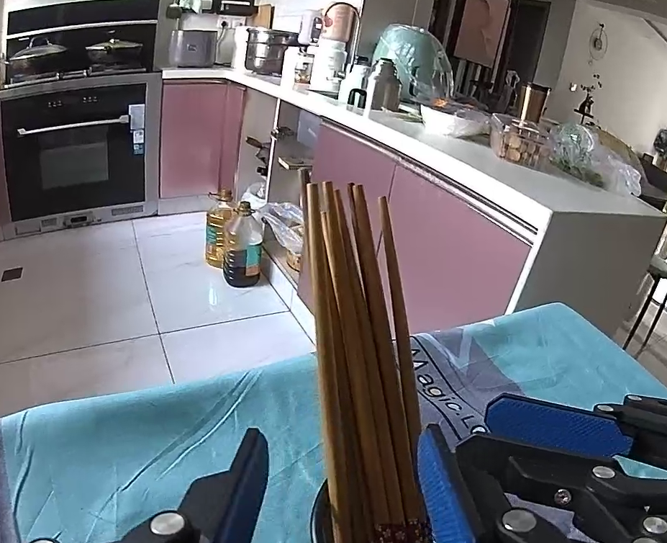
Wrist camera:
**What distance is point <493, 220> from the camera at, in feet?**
approx. 2.4 ft

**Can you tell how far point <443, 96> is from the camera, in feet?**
approx. 4.8 ft

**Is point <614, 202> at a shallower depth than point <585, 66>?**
yes

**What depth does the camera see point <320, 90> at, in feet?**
approx. 5.0 ft

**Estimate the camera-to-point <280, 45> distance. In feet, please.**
approx. 5.7 ft

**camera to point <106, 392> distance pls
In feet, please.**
approx. 3.7 ft

